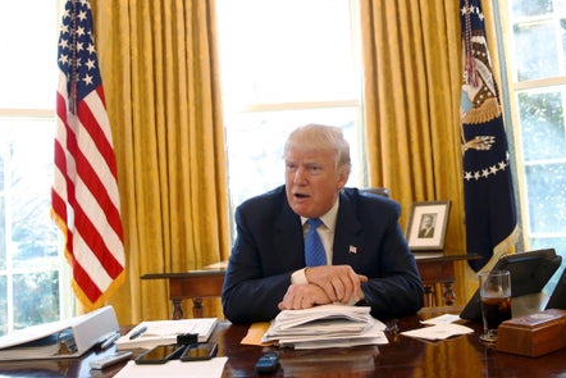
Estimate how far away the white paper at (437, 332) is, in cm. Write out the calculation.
Endpoints: (401, 334), (473, 330)
Physical size ≈ 17.1 cm
Size in pixels = √((473 − 401)² + (334 − 330)²) = 72 px
Focal length ≈ 620 px
Distance from the camera = focal length × physical size / size in pixels = 620 × 17.1 / 72 = 147.2 cm
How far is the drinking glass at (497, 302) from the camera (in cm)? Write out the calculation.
Endpoints: (494, 270), (494, 342)
Physical size ≈ 16.2 cm
Size in pixels = 342 − 270 = 72 px
Distance from the camera = focal length × physical size / size in pixels = 620 × 16.2 / 72 = 139.5 cm
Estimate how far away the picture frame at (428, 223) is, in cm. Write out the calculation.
Endpoints: (428, 201), (428, 252)
Physical size ≈ 26.2 cm
Size in pixels = 252 − 201 = 51 px
Distance from the camera = focal length × physical size / size in pixels = 620 × 26.2 / 51 = 318.5 cm
